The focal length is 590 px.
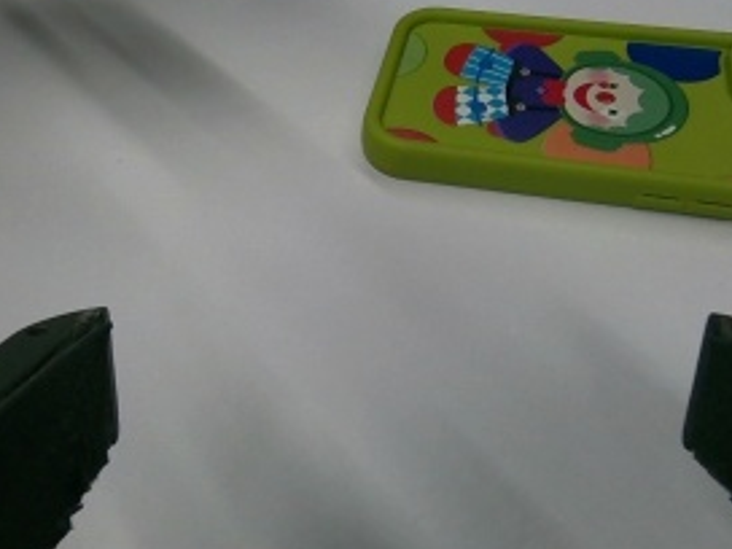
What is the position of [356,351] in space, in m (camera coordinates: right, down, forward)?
(-0.003, 0.020, 0.152)

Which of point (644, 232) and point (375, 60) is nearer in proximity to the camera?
point (644, 232)

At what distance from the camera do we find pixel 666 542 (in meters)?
0.123

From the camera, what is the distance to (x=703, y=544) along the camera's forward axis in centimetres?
12.3

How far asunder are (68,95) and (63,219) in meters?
0.064

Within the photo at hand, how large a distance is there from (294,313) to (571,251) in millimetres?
79

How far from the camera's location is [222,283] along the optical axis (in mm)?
166

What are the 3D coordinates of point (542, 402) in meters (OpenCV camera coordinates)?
(0.042, 0.031, 0.142)

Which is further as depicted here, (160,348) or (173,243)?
(173,243)

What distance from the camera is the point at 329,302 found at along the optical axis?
16.1cm

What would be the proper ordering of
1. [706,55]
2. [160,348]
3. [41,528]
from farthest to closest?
1. [706,55]
2. [160,348]
3. [41,528]

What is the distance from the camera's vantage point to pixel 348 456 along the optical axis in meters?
0.137

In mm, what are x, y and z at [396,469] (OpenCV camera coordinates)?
(7, 45, 134)

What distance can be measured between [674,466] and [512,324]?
0.048 metres

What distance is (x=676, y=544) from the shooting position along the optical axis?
0.123 m

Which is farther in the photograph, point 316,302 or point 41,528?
point 316,302

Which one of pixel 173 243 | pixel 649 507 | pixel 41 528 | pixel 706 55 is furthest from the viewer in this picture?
pixel 706 55

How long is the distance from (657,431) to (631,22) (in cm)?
16.3

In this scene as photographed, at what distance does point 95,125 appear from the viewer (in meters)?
0.209

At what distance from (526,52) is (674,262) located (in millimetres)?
87

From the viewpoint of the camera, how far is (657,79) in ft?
0.626

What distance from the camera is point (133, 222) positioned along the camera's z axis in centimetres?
18.1

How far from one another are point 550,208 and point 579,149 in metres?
0.019
